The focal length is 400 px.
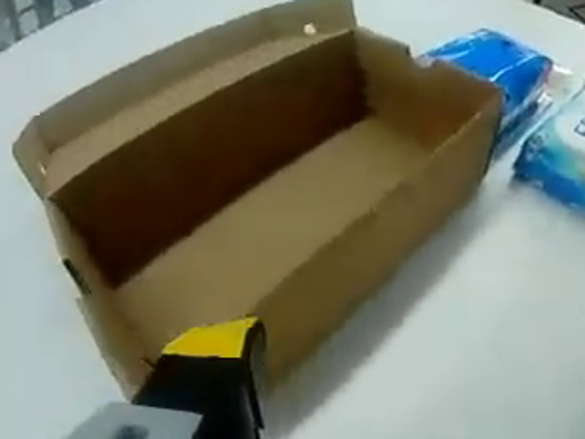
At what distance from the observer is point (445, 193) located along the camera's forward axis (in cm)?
25.2

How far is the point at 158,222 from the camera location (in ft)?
0.959

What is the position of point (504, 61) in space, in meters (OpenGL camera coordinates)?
(0.192, 0.147, -0.312)

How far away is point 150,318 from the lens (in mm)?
265

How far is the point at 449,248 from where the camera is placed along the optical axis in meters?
0.271

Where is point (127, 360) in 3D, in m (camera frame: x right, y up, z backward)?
(-0.084, -0.068, -0.174)

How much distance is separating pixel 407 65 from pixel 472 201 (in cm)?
12.4

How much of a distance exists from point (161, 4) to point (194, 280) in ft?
2.043

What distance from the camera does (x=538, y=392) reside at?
19.3cm

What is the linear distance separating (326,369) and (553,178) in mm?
224

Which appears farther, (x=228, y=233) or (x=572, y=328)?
(x=228, y=233)

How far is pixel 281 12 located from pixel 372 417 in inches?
15.52

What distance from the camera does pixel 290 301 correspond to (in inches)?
7.34

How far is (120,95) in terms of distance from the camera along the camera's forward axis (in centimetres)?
36.8

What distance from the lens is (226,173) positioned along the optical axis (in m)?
0.313

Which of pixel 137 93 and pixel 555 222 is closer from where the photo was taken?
pixel 555 222
